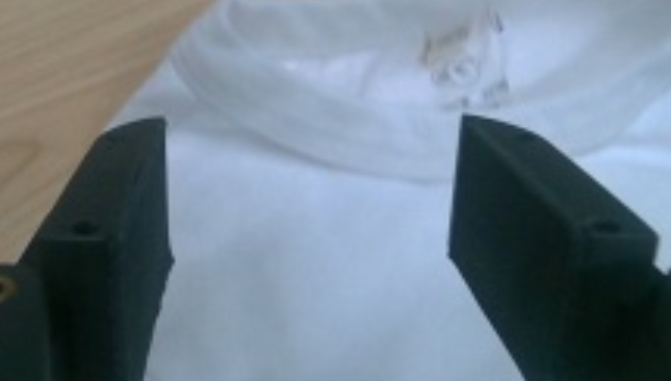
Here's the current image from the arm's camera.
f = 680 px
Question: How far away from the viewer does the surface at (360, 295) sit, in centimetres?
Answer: Around 15.8 centimetres.

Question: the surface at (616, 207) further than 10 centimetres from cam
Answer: No.

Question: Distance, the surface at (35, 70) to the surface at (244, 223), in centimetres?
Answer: Around 6.6 centimetres.

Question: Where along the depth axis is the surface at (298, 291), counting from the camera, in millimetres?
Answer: Around 154 millimetres.

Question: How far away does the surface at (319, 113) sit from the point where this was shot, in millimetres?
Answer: Around 176 millimetres.

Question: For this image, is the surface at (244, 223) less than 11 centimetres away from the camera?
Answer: No.

